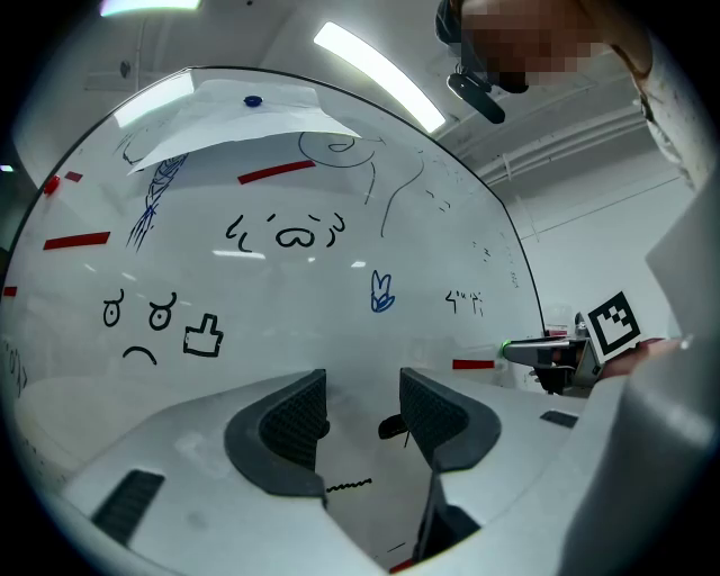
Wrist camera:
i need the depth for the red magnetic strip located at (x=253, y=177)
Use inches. 4.8
